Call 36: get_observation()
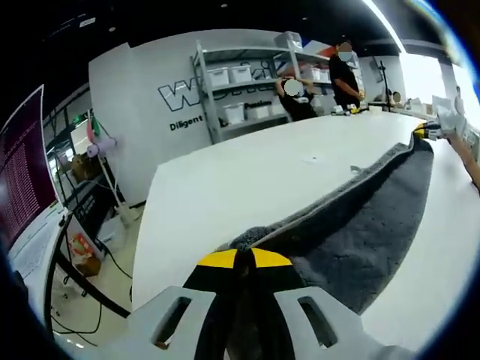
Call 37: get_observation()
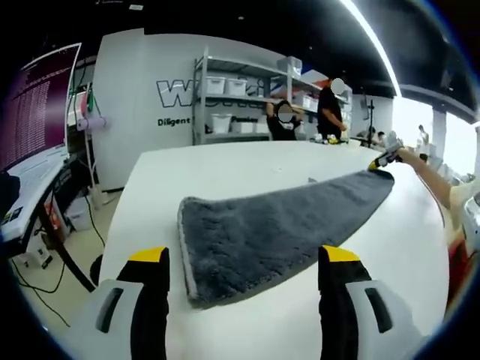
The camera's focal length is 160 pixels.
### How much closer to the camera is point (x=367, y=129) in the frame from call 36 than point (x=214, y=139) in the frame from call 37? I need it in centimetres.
204.0 cm

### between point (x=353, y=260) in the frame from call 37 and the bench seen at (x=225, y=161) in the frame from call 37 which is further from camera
the bench seen at (x=225, y=161) in the frame from call 37

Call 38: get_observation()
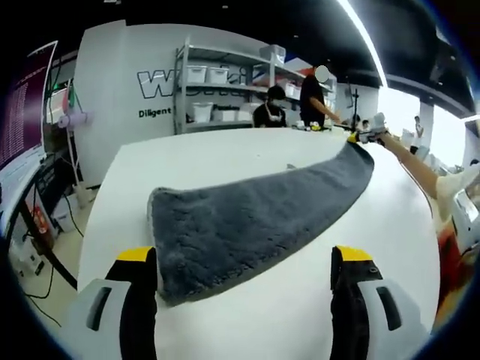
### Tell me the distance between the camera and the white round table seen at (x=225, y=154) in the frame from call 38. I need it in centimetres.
52.4 cm

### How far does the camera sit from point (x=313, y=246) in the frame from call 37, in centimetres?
18.0 cm

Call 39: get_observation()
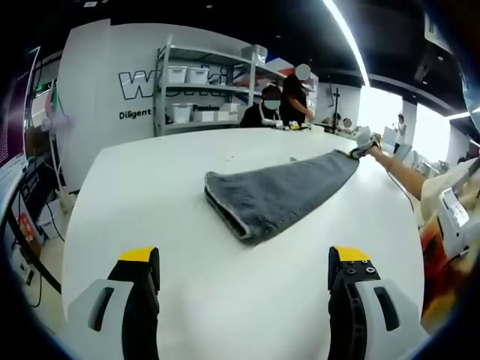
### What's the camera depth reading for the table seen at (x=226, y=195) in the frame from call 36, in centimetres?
34.6 cm

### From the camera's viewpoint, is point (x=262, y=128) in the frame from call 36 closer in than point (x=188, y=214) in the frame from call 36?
nope

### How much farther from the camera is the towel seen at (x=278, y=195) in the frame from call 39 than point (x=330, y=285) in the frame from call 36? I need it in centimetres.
15.3 cm

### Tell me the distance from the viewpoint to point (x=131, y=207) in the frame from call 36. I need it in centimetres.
210.0 cm

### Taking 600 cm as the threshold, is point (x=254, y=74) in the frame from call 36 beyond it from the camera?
nope

